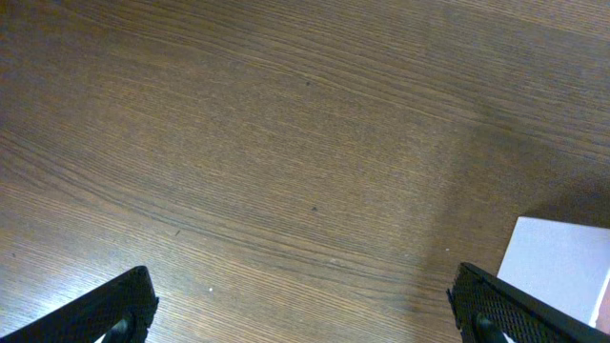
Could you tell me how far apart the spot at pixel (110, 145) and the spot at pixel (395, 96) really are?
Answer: 27.1 cm
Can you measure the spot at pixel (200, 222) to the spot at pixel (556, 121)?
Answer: 32.8 cm
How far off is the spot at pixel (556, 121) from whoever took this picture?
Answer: 26.8 cm
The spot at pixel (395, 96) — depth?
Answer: 27.9 cm
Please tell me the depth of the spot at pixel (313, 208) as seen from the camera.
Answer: 27.7 cm
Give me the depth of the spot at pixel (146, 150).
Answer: 29.1 cm
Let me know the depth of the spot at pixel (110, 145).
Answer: 29.3 cm
